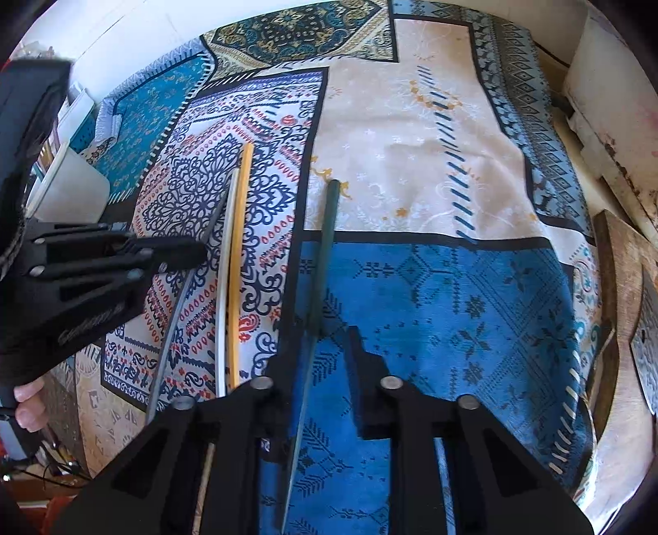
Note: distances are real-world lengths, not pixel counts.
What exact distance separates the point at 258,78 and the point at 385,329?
273 millimetres

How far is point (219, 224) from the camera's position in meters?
0.163

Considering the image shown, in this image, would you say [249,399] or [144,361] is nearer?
[249,399]

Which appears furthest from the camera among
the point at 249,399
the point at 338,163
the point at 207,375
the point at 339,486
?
the point at 338,163

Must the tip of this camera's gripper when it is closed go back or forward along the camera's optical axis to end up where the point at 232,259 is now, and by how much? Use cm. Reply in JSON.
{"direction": "forward", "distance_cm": 1.9}

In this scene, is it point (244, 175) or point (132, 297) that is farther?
point (244, 175)

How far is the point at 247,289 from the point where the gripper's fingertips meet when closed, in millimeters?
54

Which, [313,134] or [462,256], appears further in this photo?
[313,134]

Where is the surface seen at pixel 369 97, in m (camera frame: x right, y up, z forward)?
(0.041, 0.148, 0.177)

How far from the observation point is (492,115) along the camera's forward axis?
0.519 ft

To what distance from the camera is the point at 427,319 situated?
124 mm

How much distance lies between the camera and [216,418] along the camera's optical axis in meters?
0.062

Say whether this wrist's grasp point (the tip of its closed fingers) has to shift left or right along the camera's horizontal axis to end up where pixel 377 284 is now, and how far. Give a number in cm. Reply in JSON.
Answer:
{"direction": "right", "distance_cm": 2.9}

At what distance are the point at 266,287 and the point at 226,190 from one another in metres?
0.082

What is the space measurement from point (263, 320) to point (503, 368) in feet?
0.463

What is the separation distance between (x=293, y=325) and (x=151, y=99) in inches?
16.53

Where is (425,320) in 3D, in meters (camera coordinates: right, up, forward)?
(0.055, -0.025, 0.124)

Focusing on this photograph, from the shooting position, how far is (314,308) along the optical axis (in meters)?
0.136

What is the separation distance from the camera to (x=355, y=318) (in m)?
0.131

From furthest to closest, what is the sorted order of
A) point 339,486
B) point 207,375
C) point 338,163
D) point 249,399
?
point 338,163
point 207,375
point 339,486
point 249,399

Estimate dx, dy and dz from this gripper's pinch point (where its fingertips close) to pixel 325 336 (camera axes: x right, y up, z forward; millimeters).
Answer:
(1, 2, 2)

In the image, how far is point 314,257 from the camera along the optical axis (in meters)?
0.144

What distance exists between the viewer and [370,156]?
0.157m

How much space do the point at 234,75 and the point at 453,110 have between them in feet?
0.825

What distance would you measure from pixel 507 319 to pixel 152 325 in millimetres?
231

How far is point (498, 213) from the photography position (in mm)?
129

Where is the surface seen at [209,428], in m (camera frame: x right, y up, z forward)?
(-0.034, -0.047, 0.061)
